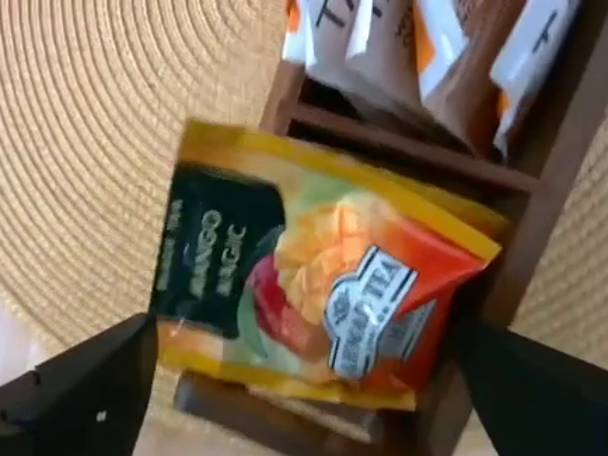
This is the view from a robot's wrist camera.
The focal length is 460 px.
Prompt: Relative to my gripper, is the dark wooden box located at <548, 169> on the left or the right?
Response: right

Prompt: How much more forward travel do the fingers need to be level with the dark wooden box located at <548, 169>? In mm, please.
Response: roughly 6 millimetres

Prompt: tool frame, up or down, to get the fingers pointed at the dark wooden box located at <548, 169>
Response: up

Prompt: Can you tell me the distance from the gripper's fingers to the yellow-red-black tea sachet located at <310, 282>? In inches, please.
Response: roughly 0.6 inches

